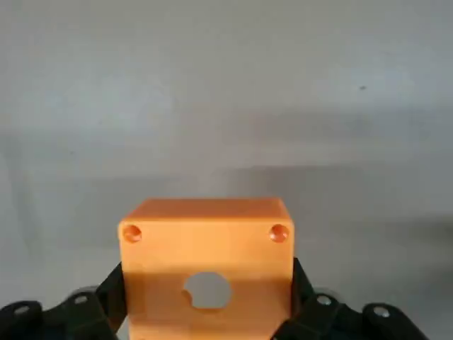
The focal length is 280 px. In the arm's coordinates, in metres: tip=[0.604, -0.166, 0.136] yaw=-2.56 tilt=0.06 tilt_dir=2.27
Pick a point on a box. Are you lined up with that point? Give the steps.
Box: pixel (207, 255)
Where the gripper would land: (221, 197)
Gap right in the image: about -0.001 m
Gap up in the image: about 0.022 m, after correcting for the viewing angle (in raw pixels, the point is below the landing spot)
Image right, in the arm's axes = (cos(yaw), sin(yaw)) = (cos(-2.56), sin(-2.56)) = (-0.836, -0.549)
Image up, in the arm's axes = (-sin(yaw), cos(yaw)) = (0.549, -0.836)
Move = gap right * image right + gap up * image up = -0.001 * (-0.836, -0.549) + 0.022 * (0.549, -0.836) = (0.013, -0.018) m
Goal = tip + move = (0.604, -0.166) + (0.013, -0.018) = (0.617, -0.184) m
Distance to move = sqrt(0.013^2 + (-0.018)^2) = 0.022 m
Lined up (within 0.02 m)? 0.022 >= 0.02, so no
